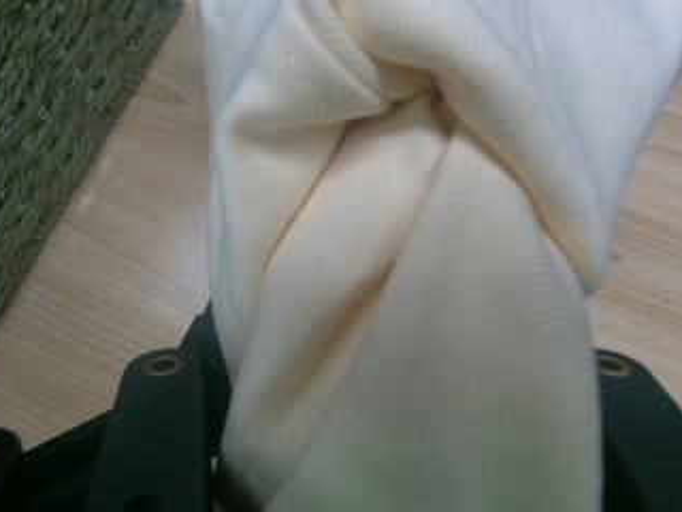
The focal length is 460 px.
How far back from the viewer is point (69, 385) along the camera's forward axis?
5.80 inches

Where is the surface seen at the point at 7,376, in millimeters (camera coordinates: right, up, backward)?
(-109, -40, -146)

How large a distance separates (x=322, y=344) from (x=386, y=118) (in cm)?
3.3

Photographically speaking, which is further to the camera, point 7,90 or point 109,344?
point 109,344

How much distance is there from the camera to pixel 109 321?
15.3cm

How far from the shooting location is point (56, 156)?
142 mm

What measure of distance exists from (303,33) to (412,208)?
0.026 meters

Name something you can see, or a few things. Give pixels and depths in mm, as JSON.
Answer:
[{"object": "cloth", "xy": [423, 265], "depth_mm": 59}]

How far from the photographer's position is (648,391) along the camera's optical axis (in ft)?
0.234

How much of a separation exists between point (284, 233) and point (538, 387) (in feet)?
0.127

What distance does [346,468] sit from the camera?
6.4 cm

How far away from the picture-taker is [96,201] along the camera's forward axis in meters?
0.163

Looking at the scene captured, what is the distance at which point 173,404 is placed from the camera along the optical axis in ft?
0.216

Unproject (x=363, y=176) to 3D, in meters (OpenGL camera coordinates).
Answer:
(0.003, 0.011, -0.063)

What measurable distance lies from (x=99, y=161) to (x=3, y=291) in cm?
5.5

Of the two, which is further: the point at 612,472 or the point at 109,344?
the point at 109,344

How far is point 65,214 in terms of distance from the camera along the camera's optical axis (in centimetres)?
16.0

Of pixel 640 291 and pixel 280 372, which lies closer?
pixel 280 372
